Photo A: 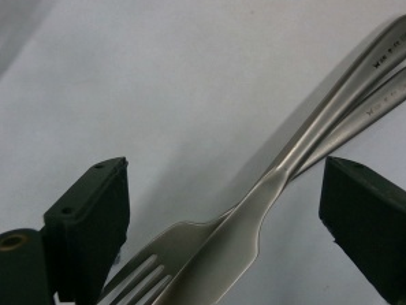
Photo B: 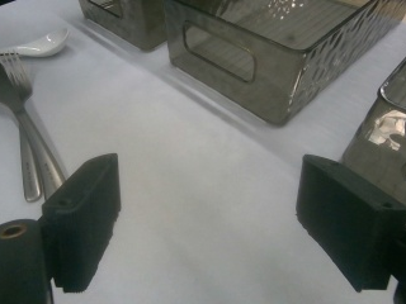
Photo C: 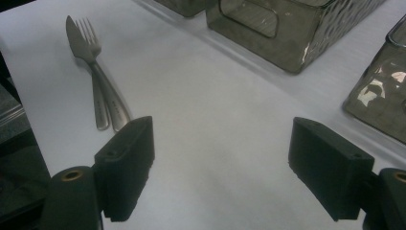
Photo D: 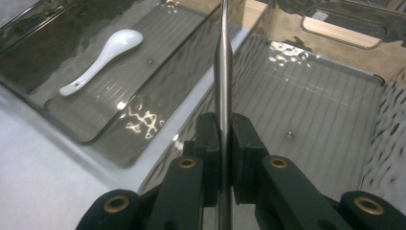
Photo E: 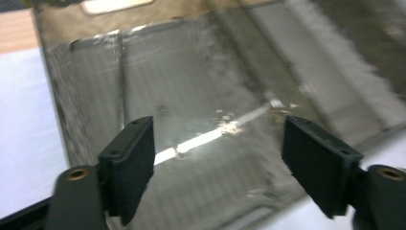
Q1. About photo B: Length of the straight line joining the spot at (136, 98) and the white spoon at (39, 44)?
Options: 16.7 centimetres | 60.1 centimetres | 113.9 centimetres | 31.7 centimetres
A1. 16.7 centimetres

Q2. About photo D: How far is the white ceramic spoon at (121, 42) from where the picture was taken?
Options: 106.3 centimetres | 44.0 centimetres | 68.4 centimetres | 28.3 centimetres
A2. 28.3 centimetres

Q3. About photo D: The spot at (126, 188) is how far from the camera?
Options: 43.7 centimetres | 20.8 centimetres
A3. 20.8 centimetres

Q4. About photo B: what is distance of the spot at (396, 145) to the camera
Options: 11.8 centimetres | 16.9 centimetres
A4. 16.9 centimetres

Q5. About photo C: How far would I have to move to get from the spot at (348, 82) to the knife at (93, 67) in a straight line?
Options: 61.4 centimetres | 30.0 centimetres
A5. 30.0 centimetres

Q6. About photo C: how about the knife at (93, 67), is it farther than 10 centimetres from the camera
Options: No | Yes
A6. Yes

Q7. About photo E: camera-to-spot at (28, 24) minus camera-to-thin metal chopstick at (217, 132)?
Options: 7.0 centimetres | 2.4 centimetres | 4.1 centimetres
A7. 4.1 centimetres

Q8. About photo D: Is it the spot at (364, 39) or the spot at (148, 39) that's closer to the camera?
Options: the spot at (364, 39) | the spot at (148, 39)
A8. the spot at (364, 39)

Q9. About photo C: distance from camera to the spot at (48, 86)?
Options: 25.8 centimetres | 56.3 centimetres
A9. 25.8 centimetres

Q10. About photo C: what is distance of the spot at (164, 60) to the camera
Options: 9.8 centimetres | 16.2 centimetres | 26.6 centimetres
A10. 26.6 centimetres

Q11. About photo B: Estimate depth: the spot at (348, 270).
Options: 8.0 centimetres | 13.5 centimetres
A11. 8.0 centimetres

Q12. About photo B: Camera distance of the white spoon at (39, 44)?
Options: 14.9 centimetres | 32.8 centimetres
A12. 32.8 centimetres

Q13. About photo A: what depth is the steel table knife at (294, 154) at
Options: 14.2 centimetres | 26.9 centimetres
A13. 14.2 centimetres

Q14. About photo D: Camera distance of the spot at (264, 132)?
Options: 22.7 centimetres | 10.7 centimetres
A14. 22.7 centimetres

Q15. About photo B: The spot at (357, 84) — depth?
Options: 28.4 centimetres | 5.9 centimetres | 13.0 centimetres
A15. 28.4 centimetres

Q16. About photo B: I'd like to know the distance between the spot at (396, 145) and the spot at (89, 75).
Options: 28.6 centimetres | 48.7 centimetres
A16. 28.6 centimetres

